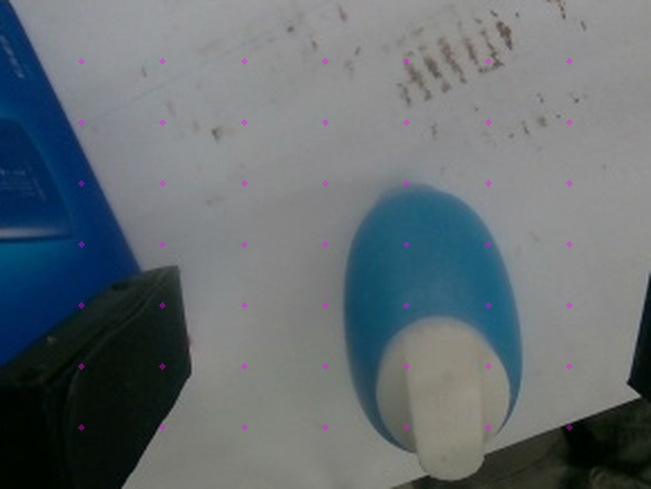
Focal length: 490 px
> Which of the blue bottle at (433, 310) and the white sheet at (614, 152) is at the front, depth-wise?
Looks like the blue bottle.
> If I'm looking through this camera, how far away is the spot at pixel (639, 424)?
I'd say 42 cm.
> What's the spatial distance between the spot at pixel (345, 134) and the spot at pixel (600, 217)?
16 cm or so.
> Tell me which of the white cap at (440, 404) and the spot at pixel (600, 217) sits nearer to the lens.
The white cap at (440, 404), I think.
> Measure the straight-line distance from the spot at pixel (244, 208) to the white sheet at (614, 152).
23 cm
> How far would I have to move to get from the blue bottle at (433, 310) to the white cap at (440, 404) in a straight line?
Approximately 3 cm.
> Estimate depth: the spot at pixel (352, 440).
The spot at pixel (352, 440) sits about 32 cm away.
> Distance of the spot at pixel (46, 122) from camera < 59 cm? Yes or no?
Yes.
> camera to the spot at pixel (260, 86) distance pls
30 cm from the camera.
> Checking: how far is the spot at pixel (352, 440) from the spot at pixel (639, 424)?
I get 28 cm.
